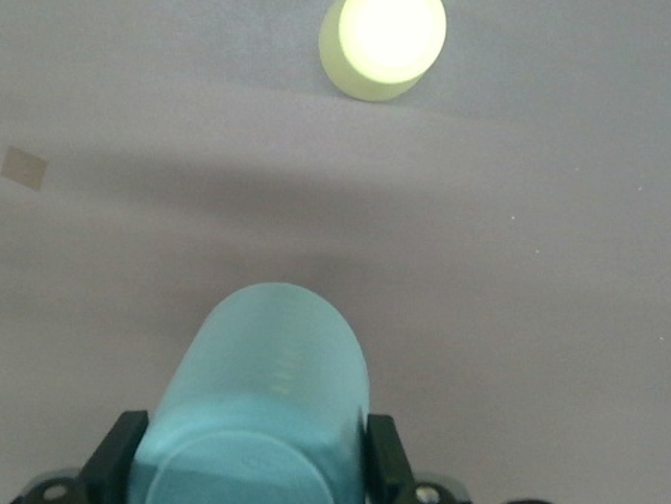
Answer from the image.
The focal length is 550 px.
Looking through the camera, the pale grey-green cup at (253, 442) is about 11.9 cm away.
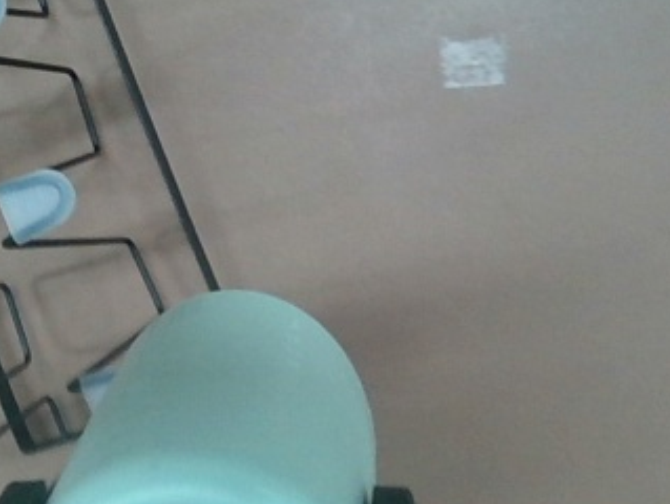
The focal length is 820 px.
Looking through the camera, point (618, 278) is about 39.9 cm away.
